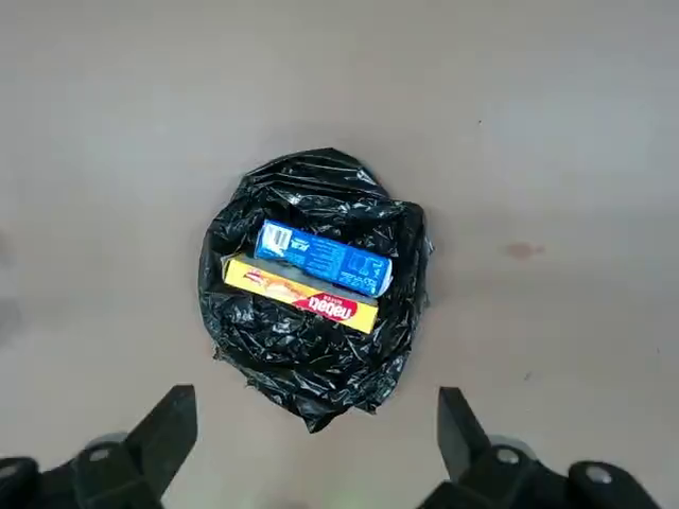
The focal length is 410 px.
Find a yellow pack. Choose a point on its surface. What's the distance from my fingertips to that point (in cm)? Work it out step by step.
Where the fingertips would meet: at (319, 393), depth ~ 15.6 cm
Yellow pack: at (258, 276), depth ~ 51.9 cm
Forward = object depth - fingertip depth = 51.9 - 15.6 = 36.3 cm
Right of the fingertips ~ -9.6 cm
Down from the fingertips ~ -3.1 cm
Straight-line distance = sqrt(forward**2 + right**2 + down**2) = sqrt(36.3**2 + (-9.6)**2 + (-3.1)**2) = 37.7 cm
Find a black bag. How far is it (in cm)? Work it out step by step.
Position in the image: (316, 366)
Edge pixels: (220, 212), (409, 351)
Size in pixels = sqrt((409 - 220)**2 + (351 - 212)**2) = 235 px
Real size ~ 32.6 cm
Distance = focal length * real size / size in pixels = 410 * 32.6 / 235 = 56.9 cm
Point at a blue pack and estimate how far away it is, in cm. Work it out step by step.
Position in the image: (362, 270)
Edge pixels: (258, 237), (389, 280)
Size in pixels = sqrt((389 - 258)**2 + (280 - 237)**2) = 138 px
Real size ~ 18.3 cm
Distance = focal length * real size / size in pixels = 410 * 18.3 / 138 = 54.4 cm
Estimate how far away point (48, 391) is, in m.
0.652
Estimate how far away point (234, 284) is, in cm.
52.3
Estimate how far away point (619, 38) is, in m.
0.549
